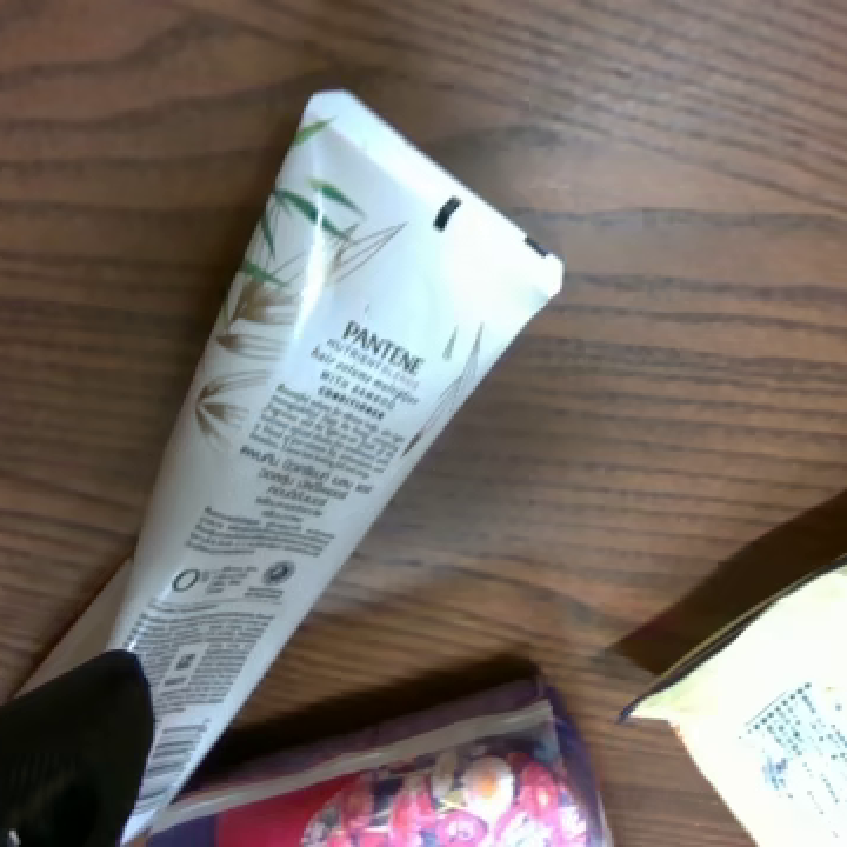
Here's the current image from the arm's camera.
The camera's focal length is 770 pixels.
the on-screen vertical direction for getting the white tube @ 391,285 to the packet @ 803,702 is down
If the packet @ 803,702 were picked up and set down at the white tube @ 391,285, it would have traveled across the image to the left.
